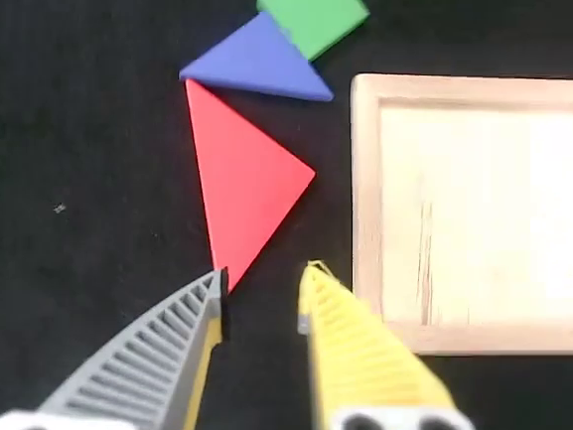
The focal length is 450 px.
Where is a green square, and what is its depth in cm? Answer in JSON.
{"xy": [318, 12], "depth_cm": 19.3}
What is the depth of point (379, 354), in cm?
9.5
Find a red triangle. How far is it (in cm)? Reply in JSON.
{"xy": [252, 179], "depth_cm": 19.3}
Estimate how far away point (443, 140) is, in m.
0.202
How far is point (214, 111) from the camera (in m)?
0.193
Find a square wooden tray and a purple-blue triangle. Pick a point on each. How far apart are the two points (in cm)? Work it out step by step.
Square wooden tray: at (466, 161), depth ≈ 20.3 cm
Purple-blue triangle: at (256, 59), depth ≈ 19.4 cm
Offset in the image plane ≈ 10.3 cm
Depth offset = 20.3 - 19.4 = 0.9 cm
Straight-line distance = √(offset in the image plane² + depth offset²) = √(10.3² + 0.9²) = 10.3 cm
